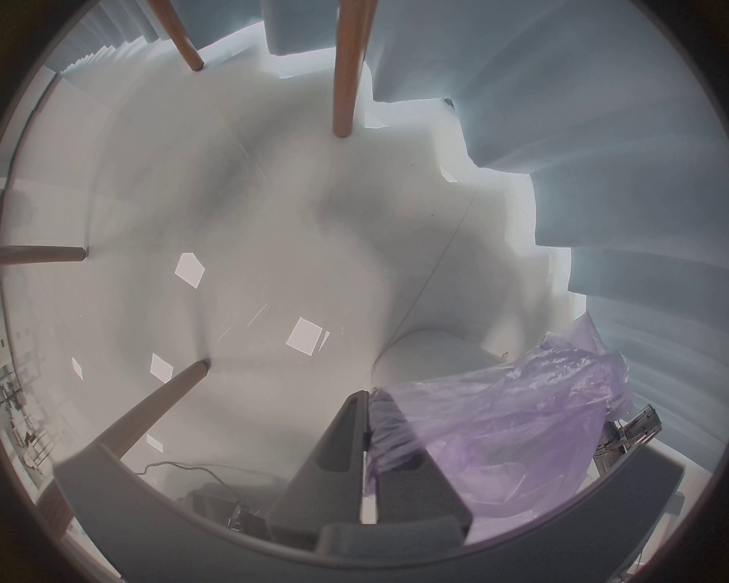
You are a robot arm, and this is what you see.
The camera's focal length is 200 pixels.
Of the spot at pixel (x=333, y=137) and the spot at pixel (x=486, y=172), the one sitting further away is the spot at pixel (x=486, y=172).
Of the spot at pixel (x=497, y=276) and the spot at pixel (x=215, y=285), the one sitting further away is the spot at pixel (x=497, y=276).
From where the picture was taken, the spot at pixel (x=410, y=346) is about 28.0 centimeters away.
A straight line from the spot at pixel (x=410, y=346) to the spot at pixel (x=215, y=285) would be 29.8 centimeters long.
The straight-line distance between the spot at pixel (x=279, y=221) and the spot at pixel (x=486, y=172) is 36.8 centimeters.
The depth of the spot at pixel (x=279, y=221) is 24.8 centimeters.
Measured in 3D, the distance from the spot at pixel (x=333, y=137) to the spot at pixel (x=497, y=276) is 36.4 centimeters.
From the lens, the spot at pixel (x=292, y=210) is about 24.8 centimeters away.
